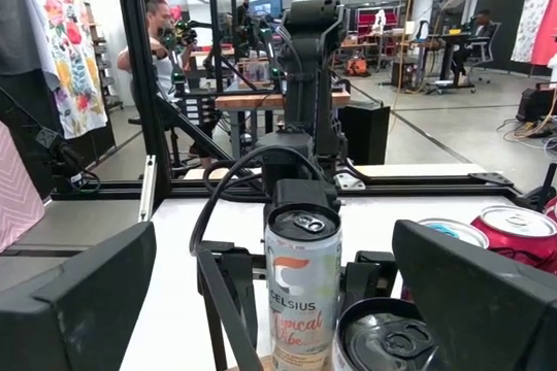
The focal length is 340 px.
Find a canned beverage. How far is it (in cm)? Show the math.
Position in the image: (302, 230)
Endpoints: (268, 287), (338, 287)
Apparent size = 338 - 268 = 70 px
Actual size ≈ 5.3 cm
Distance from the camera = focal length · actual size / apparent size = 340 · 5.3 / 70 = 25.7 cm
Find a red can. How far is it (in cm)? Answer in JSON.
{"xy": [520, 231], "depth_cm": 27.5}
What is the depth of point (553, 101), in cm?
356.3
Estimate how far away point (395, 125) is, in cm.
415.2
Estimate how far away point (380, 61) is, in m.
5.244
